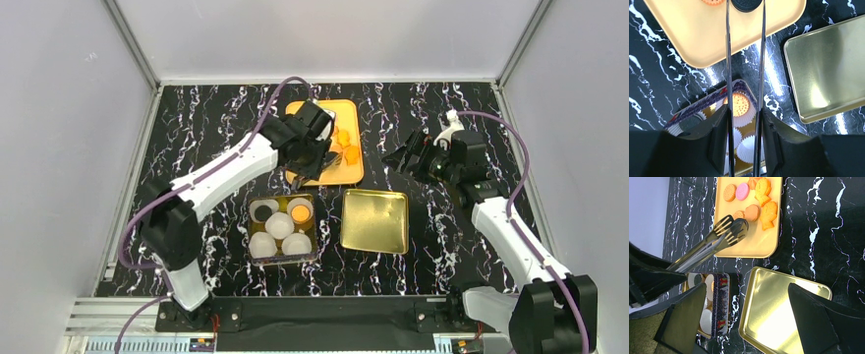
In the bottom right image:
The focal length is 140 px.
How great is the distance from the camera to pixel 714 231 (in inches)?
11.99

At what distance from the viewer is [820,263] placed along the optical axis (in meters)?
0.258

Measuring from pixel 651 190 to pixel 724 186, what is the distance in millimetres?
508

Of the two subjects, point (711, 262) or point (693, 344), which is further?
point (711, 262)

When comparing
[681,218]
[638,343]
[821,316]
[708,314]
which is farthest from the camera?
[681,218]

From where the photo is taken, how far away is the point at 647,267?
226 mm

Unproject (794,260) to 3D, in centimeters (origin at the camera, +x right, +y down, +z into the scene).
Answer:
(9.2, -1.2, 29.1)

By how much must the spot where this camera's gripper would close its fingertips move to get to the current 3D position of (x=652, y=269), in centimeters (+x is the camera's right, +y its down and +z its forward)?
(-15.4, -1.6, 8.2)

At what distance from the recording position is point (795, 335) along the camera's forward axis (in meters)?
0.279

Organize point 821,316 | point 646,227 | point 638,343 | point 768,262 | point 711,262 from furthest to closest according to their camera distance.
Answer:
1. point 646,227
2. point 711,262
3. point 768,262
4. point 821,316
5. point 638,343

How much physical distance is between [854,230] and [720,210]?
1.147ft

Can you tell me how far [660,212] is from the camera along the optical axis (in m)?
0.747

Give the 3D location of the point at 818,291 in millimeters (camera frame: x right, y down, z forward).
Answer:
(125, 44, 256)

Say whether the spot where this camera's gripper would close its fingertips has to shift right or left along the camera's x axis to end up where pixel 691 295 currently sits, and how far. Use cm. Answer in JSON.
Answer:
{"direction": "left", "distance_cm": 4.2}

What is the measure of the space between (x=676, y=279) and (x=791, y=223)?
25.4cm

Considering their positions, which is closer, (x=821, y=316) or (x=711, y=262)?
(x=821, y=316)

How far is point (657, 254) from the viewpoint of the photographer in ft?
2.491

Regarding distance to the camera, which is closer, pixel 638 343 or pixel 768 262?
pixel 638 343

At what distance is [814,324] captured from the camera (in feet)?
0.299

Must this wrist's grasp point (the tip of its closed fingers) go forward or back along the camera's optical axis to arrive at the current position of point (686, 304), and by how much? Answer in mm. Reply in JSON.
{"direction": "back", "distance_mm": 47}

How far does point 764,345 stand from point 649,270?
27.3 cm

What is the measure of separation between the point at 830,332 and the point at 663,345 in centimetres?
8.7

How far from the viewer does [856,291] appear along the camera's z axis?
224 mm

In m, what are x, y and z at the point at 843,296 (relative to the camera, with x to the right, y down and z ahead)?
(0.155, 0.049, 0.235)

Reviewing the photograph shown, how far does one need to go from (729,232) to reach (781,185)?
5.93 inches

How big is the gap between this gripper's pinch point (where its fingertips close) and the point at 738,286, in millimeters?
238

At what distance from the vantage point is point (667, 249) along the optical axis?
693 millimetres
